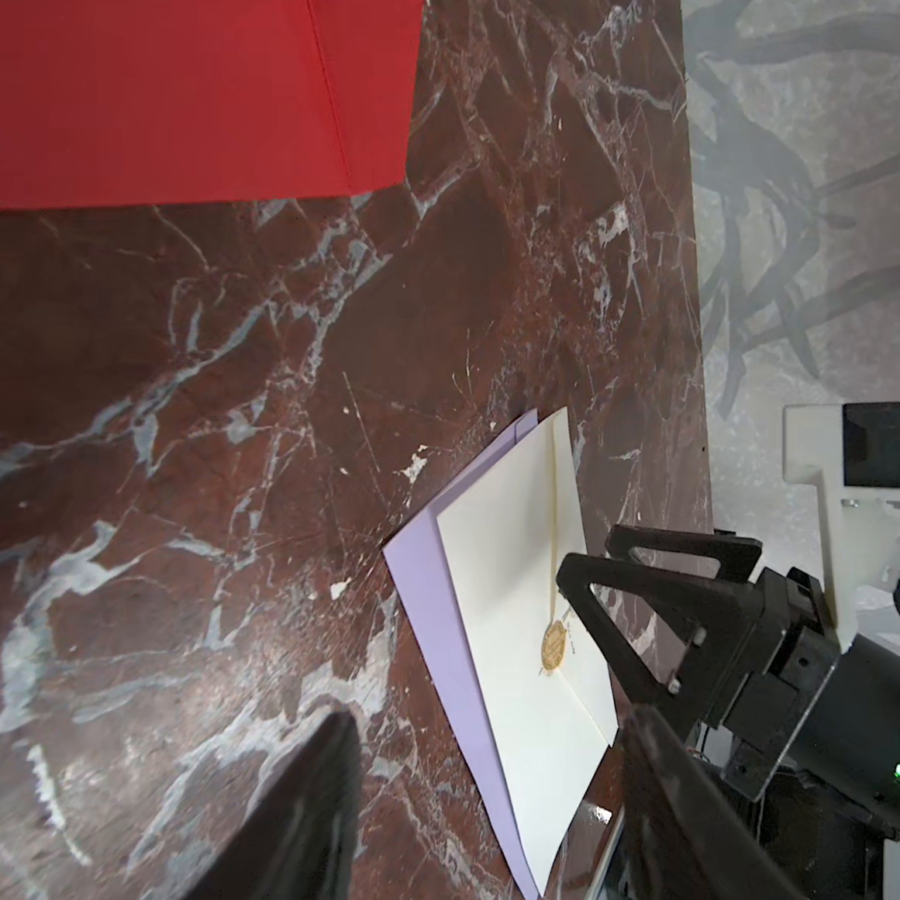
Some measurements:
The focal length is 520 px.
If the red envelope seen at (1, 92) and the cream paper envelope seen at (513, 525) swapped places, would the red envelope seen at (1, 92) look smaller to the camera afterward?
yes

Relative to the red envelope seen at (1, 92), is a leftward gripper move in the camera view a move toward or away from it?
toward

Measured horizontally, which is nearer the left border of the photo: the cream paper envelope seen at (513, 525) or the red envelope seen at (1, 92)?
the red envelope

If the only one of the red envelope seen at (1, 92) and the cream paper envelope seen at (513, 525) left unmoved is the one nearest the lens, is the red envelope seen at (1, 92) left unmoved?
yes

